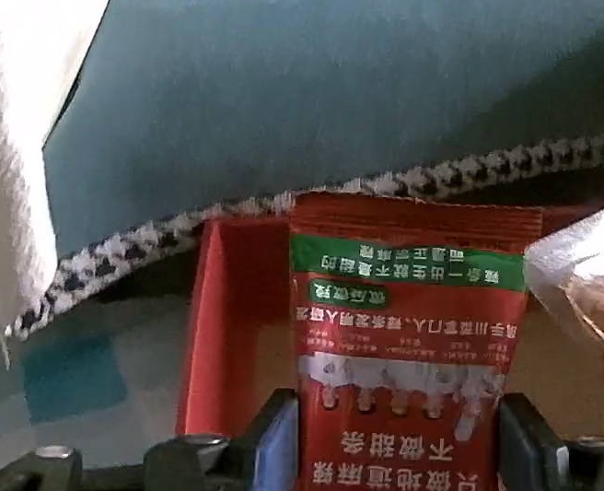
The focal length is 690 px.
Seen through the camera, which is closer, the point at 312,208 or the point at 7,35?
the point at 312,208

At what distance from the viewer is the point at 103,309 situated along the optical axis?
39.1 cm

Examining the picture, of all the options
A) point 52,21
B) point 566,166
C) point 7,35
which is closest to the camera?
point 7,35

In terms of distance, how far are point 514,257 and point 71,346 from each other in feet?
0.959

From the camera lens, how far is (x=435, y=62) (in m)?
0.340

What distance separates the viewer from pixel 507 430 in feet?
0.402

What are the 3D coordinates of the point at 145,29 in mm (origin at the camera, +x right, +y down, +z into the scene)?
(-82, -109, 333)

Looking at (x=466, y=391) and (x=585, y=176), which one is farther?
(x=585, y=176)

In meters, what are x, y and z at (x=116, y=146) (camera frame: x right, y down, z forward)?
(-0.088, -0.046, 0.313)

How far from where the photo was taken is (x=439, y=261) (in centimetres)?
14.4

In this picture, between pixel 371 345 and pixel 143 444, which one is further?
pixel 143 444

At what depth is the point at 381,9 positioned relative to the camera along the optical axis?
0.338m

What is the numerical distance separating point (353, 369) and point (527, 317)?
25.6cm

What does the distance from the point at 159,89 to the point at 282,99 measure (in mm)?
59

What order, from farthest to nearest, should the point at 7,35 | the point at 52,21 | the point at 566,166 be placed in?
the point at 566,166, the point at 52,21, the point at 7,35

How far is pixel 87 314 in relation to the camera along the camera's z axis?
386mm

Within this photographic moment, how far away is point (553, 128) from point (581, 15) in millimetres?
70

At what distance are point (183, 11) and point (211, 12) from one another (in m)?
0.015

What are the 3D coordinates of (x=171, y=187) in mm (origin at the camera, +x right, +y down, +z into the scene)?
(-63, -28, 329)

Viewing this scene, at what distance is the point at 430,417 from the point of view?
14.1 centimetres

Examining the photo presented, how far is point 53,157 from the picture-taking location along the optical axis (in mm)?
306

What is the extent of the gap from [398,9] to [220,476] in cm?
29.0

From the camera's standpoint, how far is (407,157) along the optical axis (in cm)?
35.4
